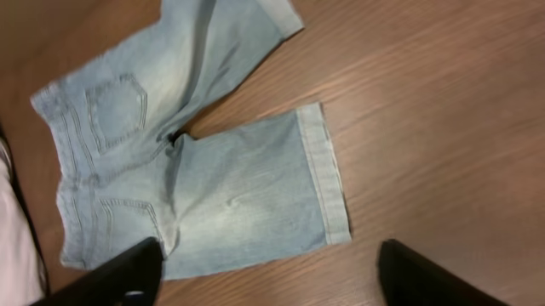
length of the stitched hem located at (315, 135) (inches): 8
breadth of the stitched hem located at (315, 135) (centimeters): 4
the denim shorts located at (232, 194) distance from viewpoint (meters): 0.44
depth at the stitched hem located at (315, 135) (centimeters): 40
